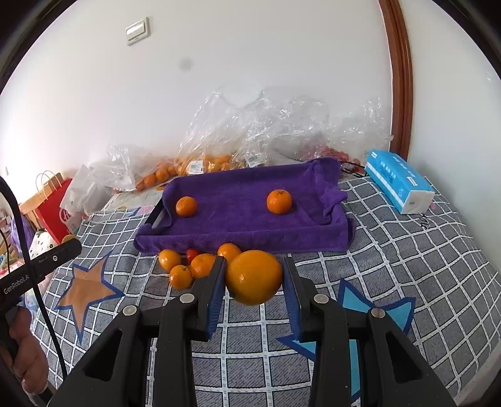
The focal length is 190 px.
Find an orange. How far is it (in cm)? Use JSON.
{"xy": [254, 273], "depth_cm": 10.0}
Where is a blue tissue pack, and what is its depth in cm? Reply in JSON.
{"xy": [411, 194], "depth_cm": 24.2}
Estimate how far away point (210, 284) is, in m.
0.087
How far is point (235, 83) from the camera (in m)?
0.444
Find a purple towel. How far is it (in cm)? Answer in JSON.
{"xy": [232, 212], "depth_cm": 34.5}
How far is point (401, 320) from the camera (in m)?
0.143
